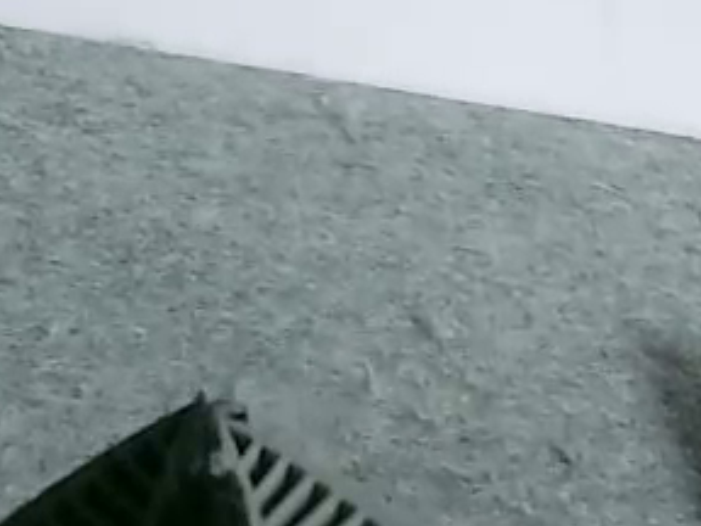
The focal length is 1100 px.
Input: In this image, which is closer: the spot at [534, 249] or the carpet at [227, 261]?
Output: carpet at [227, 261]
Input: In this image, which is closer: the spot at [485, 261] or the spot at [320, 356]?
Output: spot at [320, 356]
Input: In this image, which is closer: the spot at [434, 381] or the spot at [52, 395]?
Output: spot at [52, 395]
